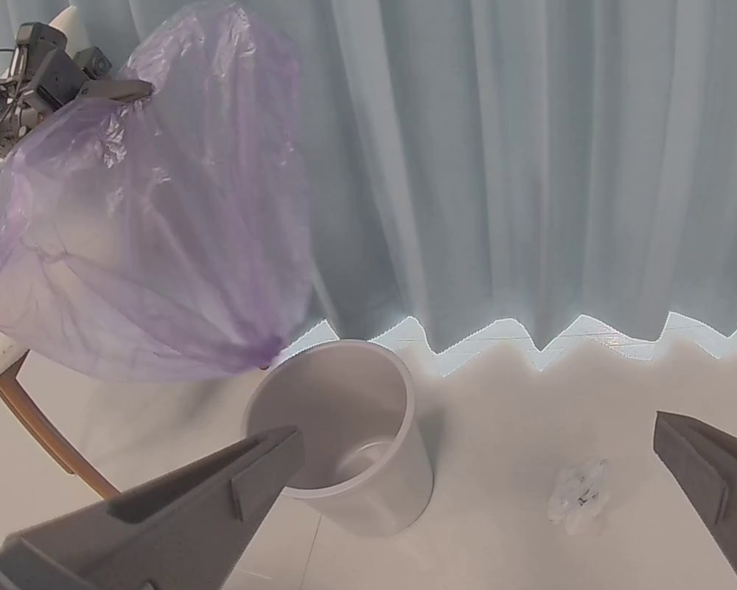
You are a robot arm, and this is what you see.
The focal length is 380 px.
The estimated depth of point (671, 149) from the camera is 15.0in.
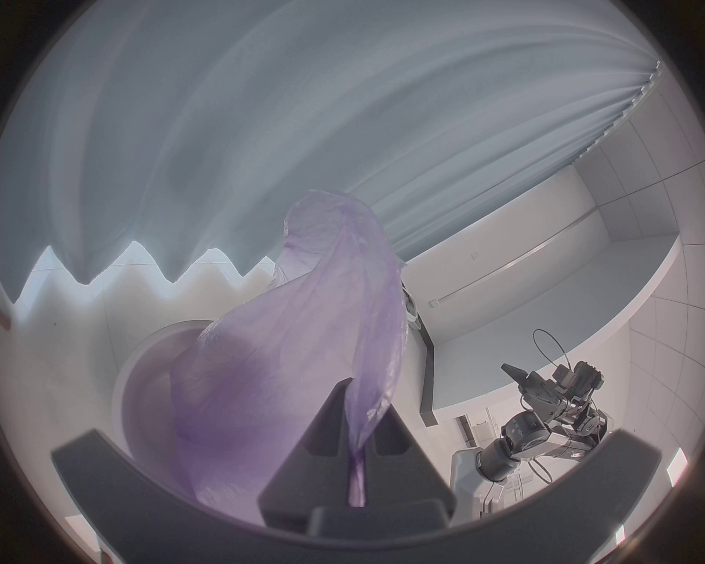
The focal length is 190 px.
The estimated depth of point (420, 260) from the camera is 82.9in.
